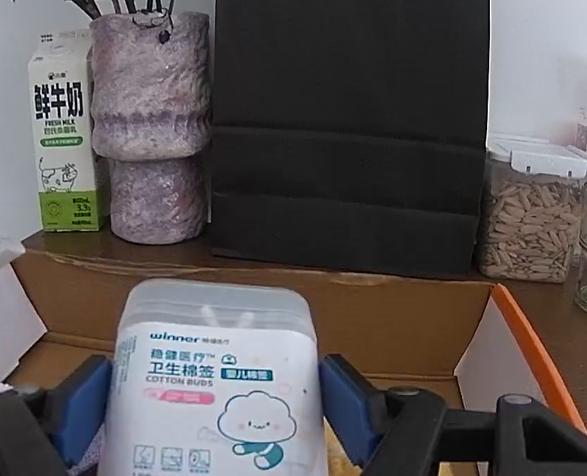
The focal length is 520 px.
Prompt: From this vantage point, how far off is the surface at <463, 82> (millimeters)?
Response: 418 mm

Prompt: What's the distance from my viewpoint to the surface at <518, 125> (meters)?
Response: 0.529 m

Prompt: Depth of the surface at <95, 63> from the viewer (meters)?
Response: 0.481 m

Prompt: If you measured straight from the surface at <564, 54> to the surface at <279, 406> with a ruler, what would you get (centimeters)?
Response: 53.4 cm

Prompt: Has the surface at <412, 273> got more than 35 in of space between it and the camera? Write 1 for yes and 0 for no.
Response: 0

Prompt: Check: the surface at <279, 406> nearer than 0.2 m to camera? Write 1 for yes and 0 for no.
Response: 1

